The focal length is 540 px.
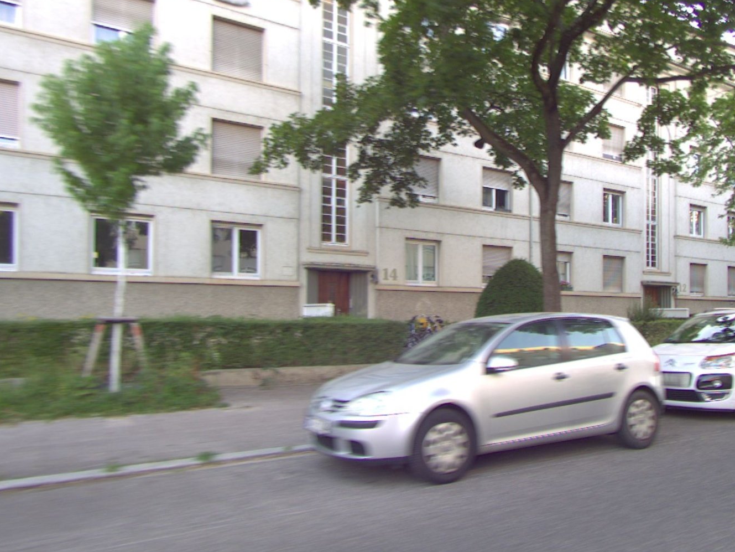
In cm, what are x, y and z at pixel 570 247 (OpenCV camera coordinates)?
(912, -121, 2392)

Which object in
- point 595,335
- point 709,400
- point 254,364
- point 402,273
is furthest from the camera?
point 402,273

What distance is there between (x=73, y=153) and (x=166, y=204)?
872 cm

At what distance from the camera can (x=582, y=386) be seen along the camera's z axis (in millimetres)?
5387

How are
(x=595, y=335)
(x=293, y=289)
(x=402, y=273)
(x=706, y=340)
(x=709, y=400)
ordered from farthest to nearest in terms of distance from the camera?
1. (x=402, y=273)
2. (x=293, y=289)
3. (x=706, y=340)
4. (x=709, y=400)
5. (x=595, y=335)

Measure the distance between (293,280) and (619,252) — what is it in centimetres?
1649

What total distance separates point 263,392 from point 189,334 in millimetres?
1769

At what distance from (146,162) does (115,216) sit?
927 millimetres

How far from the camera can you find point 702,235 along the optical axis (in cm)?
2853

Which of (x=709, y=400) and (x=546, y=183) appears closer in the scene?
(x=709, y=400)

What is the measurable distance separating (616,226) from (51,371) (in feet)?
78.4

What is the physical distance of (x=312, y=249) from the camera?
18496 mm

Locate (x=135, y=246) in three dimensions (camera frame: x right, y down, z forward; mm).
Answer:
(-8609, -1031, 21063)

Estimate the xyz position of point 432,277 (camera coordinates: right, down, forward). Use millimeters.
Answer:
(2501, 71, 20733)

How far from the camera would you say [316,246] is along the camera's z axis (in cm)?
1851

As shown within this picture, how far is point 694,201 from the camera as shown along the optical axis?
28.6 m

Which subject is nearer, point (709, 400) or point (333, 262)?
point (709, 400)

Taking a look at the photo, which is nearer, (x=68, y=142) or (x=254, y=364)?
(x=68, y=142)

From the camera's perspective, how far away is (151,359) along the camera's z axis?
9567mm

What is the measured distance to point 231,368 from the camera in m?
9.94

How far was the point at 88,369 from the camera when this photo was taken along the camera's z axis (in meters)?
8.20

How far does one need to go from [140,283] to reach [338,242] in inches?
254

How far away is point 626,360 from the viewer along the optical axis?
19.0 ft
